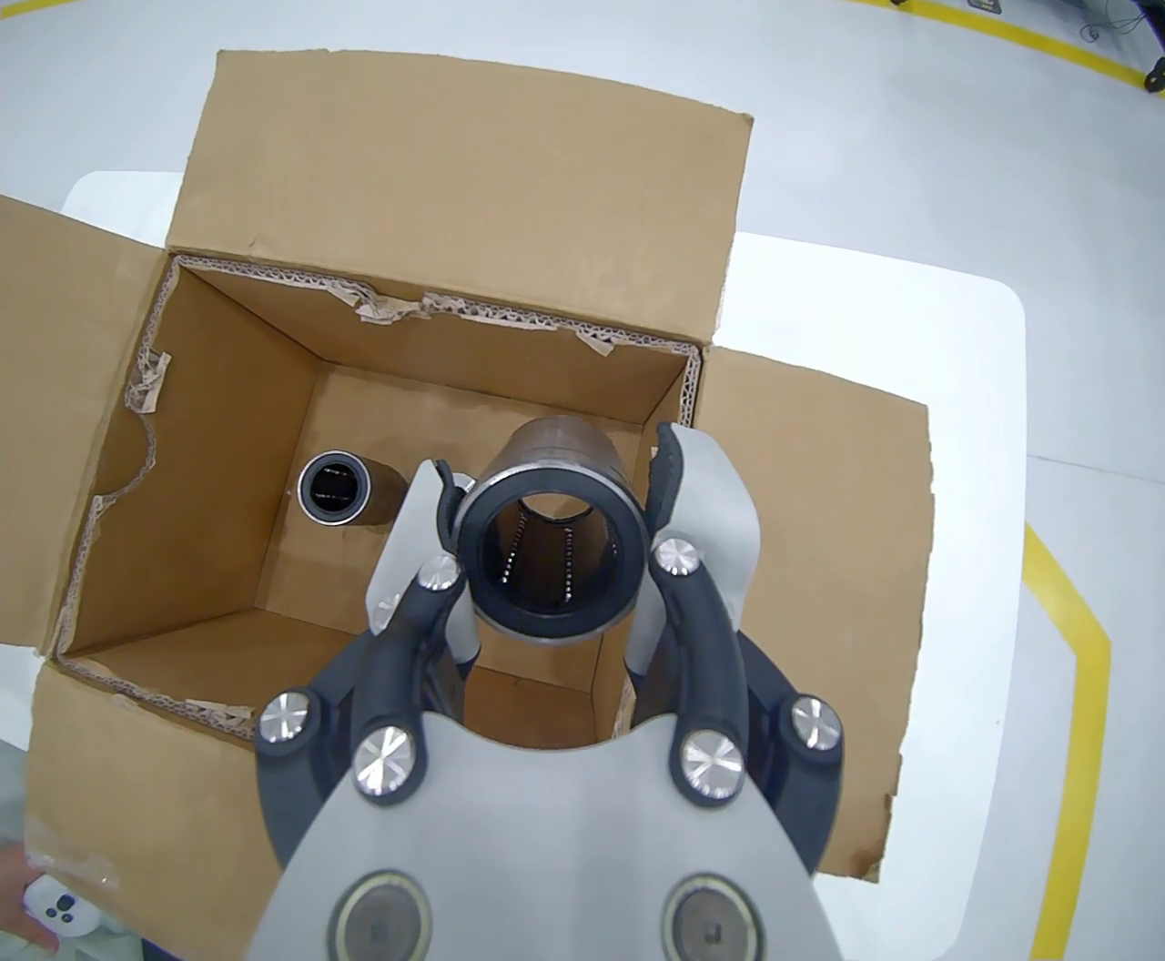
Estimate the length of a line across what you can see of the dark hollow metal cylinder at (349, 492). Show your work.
Real size ~ 4.8 cm
Endpoints: (339, 525), (362, 456)
Apparent size = sqrt((362 - 339)**2 + (525 - 456)**2) = 73 px
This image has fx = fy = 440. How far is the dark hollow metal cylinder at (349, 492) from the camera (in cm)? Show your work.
Depth = focal length * real size / apparent size = 440 * 4.8 / 73 = 28.9 cm
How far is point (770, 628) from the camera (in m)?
0.193
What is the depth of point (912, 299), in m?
0.377
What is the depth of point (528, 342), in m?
0.241
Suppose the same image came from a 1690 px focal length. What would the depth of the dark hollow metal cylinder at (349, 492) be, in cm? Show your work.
Depth = focal length * real size / apparent size = 1690 * 4.8 / 73 = 111.1 cm
